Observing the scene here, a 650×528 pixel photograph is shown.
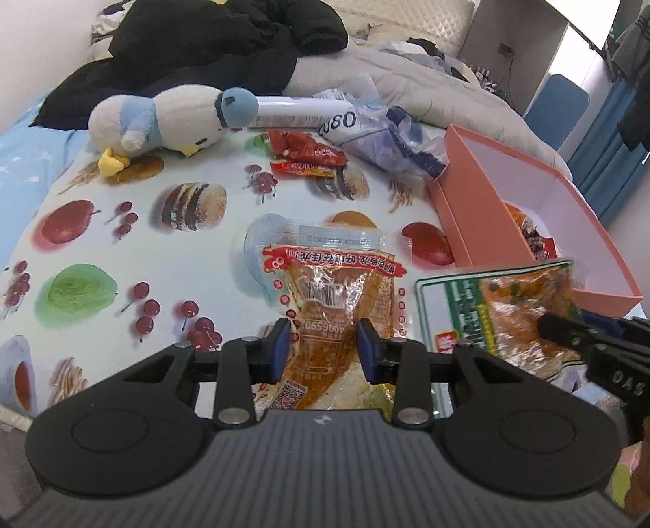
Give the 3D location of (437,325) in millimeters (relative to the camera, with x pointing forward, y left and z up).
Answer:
(185, -73, -45)

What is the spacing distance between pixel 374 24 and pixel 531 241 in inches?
68.22

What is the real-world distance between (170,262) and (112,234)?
94 millimetres

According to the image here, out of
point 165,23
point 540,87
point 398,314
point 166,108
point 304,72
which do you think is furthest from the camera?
point 540,87

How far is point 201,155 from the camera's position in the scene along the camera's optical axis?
0.433 metres

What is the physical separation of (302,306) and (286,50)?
68.5 cm

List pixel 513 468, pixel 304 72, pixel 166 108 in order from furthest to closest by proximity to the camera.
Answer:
1. pixel 304 72
2. pixel 166 108
3. pixel 513 468

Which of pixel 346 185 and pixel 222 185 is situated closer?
pixel 222 185

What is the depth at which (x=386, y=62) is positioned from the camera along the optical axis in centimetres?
76.6

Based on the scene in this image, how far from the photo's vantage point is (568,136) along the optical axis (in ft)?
3.994

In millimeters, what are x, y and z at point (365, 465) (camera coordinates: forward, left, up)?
(46, -7, -38)

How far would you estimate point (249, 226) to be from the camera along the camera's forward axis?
1.180 ft

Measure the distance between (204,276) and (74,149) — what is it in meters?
0.399

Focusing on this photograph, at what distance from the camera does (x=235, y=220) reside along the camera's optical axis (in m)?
0.360

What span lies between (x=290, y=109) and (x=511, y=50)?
206.1 cm

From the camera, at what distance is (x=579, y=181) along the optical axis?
5.616 ft

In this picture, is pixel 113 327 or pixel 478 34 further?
pixel 478 34

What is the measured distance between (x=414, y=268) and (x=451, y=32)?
6.382 feet

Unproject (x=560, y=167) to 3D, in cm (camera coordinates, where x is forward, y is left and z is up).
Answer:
(76.1, -79.1, 29.4)

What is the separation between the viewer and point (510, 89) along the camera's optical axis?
1.581m

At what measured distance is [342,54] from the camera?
2.173 feet

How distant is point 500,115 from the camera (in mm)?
808

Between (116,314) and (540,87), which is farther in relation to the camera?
(540,87)
